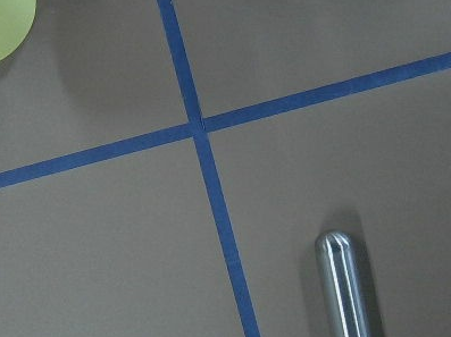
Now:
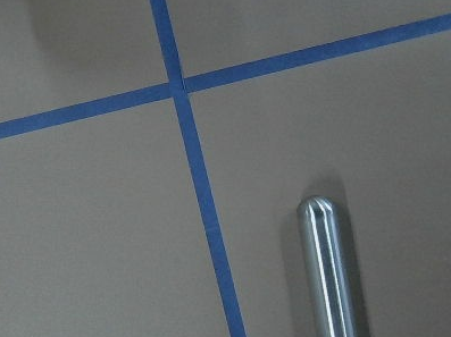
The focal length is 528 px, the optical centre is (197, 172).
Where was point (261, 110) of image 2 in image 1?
[278, 147]
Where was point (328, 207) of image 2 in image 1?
[345, 241]
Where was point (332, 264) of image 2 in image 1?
[350, 297]
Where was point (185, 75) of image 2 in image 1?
[204, 115]
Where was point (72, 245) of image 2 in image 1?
[99, 279]
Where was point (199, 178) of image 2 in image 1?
[219, 213]
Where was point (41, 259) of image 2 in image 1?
[71, 292]
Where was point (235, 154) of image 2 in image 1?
[254, 190]
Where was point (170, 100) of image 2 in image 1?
[191, 140]
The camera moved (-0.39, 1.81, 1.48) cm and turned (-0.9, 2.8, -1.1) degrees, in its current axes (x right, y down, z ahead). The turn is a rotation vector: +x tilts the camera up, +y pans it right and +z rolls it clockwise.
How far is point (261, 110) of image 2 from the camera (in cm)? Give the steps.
Match in image 1: (278, 147)
Lens distortion: small
Without the rotation = (278, 147) rotated by (0.9, -2.8, 1.1) degrees = (252, 140)
Parallax in y = 140 - 110 = 30 px
Pixels from centre = 140 - 172 = -32 px
Depth = (focal length * move down - pixels from centre * move ahead) / parallax = (528 * 1.81 - (-32) * 1.48) / 30 = (955.68 - (-47.36)) / 30 = 1003.04 / 30 = 33.4 cm
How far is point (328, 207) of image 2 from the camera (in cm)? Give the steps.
Match in image 1: (345, 241)
Lens distortion: small
Without the rotation = (345, 241) rotated by (0.9, -2.8, 1.1) degrees = (316, 234)
Parallax in y = 234 - 207 = 27 px
Pixels from centre = 234 - 172 = 62 px
Depth = (focal length * move down - pixels from centre * move ahead) / parallax = (528 * 1.81 - 62 * 1.48) / 27 = (955.68 - 91.76) / 27 = 863.92 / 27 = 32.0 cm
